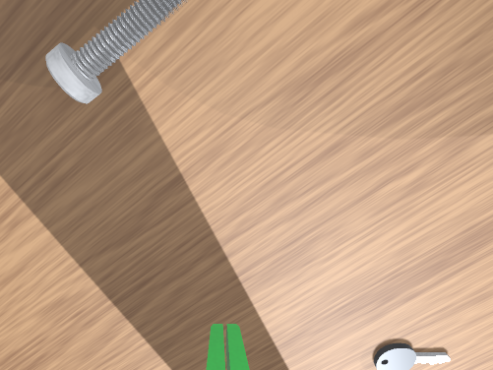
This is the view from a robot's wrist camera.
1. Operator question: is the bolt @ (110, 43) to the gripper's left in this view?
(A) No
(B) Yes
(B) Yes
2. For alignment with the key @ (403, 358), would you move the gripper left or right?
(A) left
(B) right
(B) right
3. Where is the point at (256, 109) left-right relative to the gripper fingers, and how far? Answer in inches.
0.6 in to the right
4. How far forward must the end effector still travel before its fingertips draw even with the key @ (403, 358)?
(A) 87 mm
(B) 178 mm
(A) 87 mm
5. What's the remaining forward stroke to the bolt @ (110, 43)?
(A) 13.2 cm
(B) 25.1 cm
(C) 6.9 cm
(C) 6.9 cm
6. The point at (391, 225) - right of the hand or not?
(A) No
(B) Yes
(B) Yes
